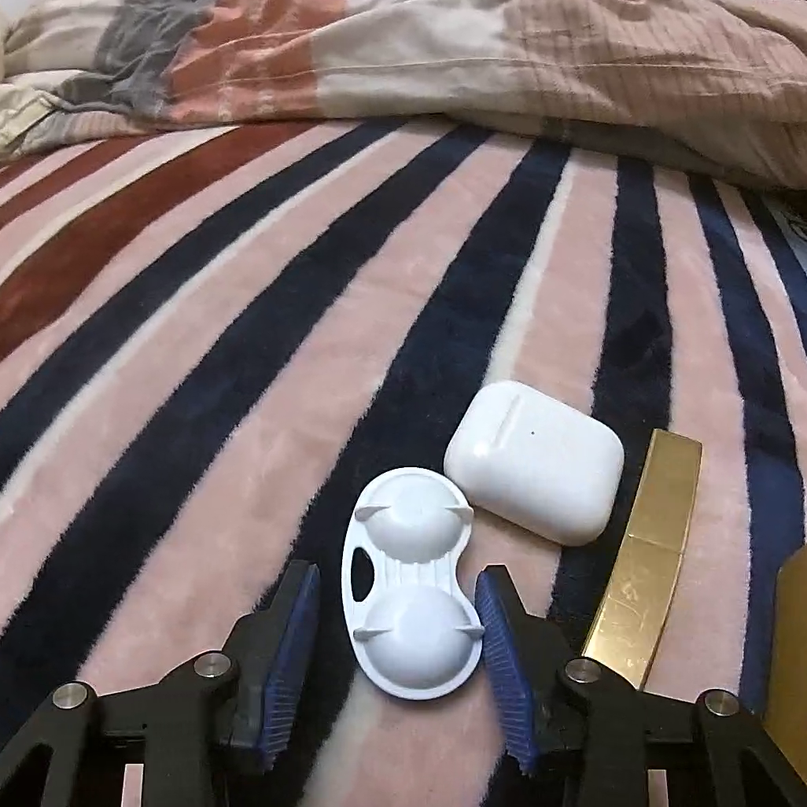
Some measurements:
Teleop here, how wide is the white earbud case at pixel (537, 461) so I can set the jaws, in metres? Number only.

0.050

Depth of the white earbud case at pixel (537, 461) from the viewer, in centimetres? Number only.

12.9

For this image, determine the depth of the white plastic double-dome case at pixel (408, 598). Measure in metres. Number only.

0.110

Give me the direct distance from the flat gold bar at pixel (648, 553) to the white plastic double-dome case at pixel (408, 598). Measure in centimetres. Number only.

6.5

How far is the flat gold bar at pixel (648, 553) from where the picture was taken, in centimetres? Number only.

11.4

